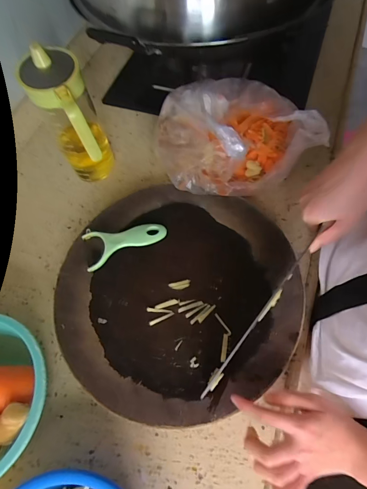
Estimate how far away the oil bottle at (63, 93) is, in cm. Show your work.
Opposite edges: (30, 45), (110, 173)
Physical size ~ 23.6 cm
Size in the image = sqrt((110 - 30)**2 + (173 - 45)**2) = 151 px
Focal length ~ 300 px
Distance = focal length * physical size / size in the image = 300 * 23.6 / 151 = 46.9 cm
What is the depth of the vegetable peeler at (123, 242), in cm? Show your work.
Opposite edges: (86, 270), (167, 232)
Physical size ~ 13.1 cm
Size in the image = sqrt((167 - 86)**2 + (270 - 232)**2) = 89 px
Distance = focal length * physical size / size in the image = 300 * 13.1 / 89 = 44.2 cm
